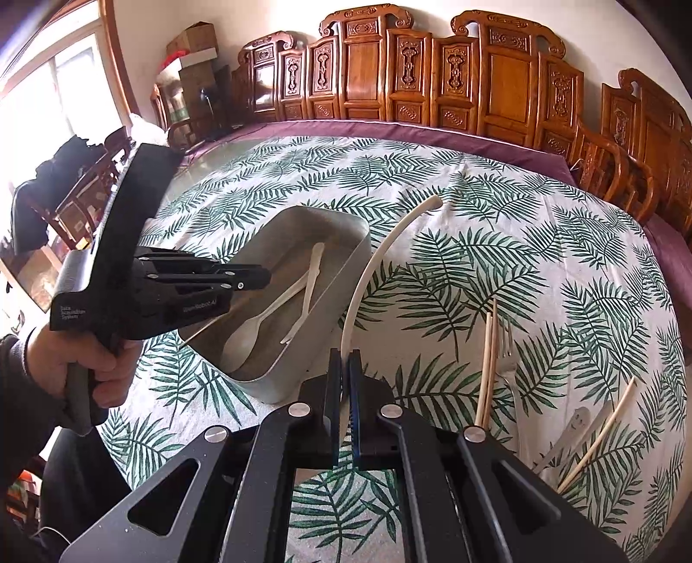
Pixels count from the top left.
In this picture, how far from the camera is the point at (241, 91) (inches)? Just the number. 53.7
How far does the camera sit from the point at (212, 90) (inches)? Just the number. 47.3
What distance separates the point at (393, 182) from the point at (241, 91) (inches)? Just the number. 68.3
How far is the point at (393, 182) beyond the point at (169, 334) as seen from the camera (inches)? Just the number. 5.8
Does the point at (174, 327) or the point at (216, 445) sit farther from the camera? point at (174, 327)
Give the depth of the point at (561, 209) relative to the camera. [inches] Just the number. 13.7
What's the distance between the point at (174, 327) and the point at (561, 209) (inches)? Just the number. 22.2
